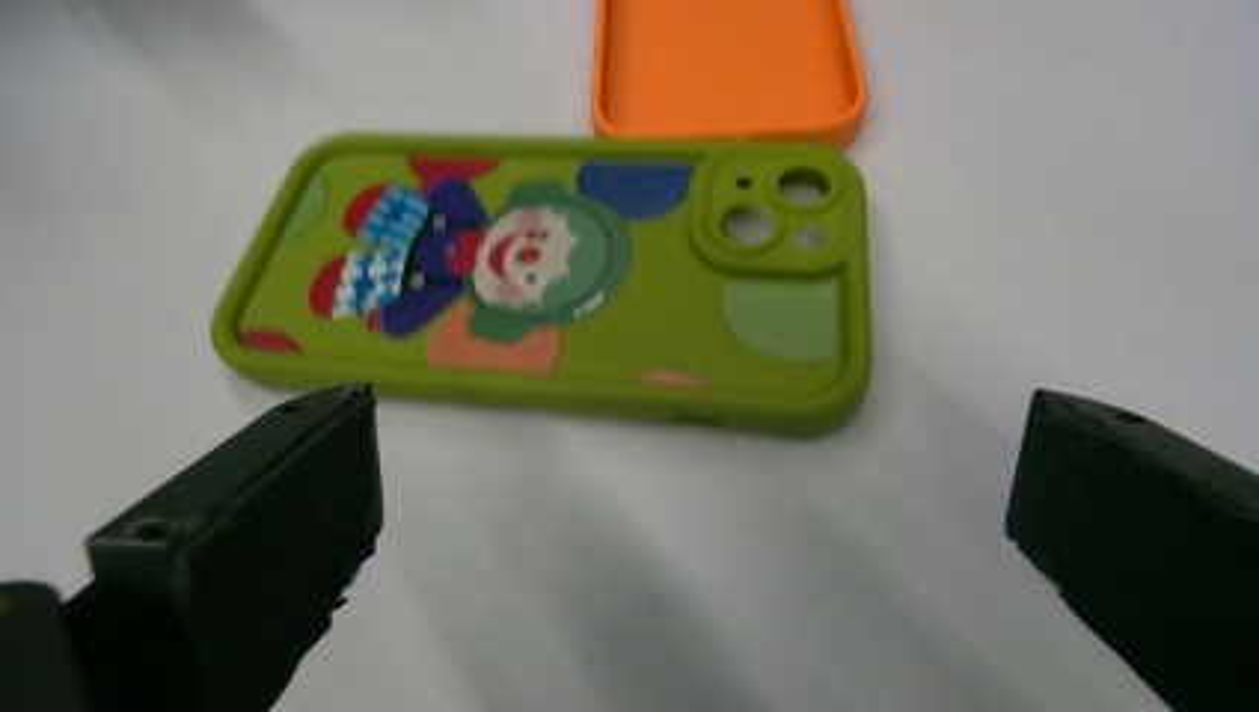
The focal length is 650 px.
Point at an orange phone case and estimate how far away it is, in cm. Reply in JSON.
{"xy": [728, 66], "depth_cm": 19.3}
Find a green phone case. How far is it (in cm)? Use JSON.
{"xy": [568, 274], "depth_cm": 15.0}
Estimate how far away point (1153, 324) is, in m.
0.139
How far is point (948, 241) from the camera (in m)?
0.156
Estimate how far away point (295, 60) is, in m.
0.223
